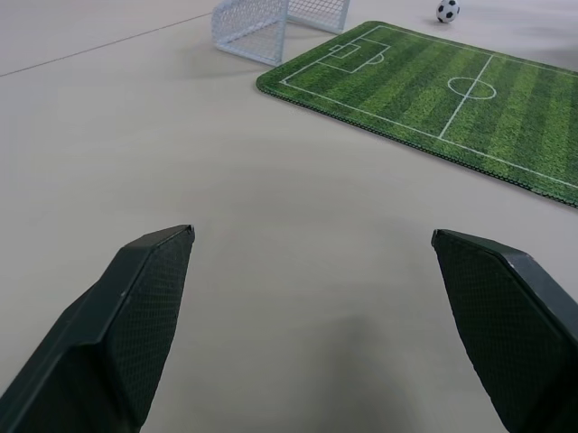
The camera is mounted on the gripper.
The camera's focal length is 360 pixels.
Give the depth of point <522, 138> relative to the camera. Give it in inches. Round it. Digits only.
8

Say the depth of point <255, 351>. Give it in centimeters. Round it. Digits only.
10

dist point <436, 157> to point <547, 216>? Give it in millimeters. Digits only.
56

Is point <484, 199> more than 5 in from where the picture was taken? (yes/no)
yes

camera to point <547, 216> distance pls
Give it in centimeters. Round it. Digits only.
15

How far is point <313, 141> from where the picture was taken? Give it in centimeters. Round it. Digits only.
19

